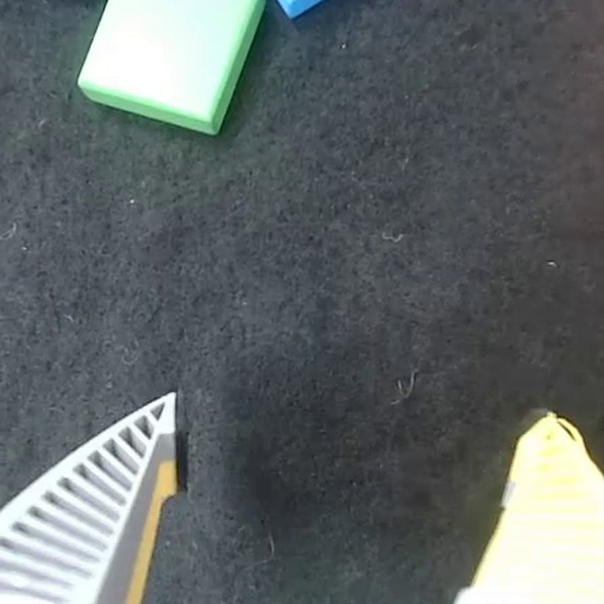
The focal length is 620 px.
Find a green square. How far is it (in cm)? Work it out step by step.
Pixel: (167, 56)
Edges: (98, 27), (242, 69)
Span in pixels = √((242 − 98)² + (69 − 27)²) = 150 px
Actual span ≈ 3.6 cm
Distance from the camera = focal length × actual span / span in pixels = 620 × 3.6 / 150 = 14.9 cm
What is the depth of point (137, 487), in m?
0.10
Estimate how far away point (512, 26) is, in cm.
13.7
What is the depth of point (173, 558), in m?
0.14
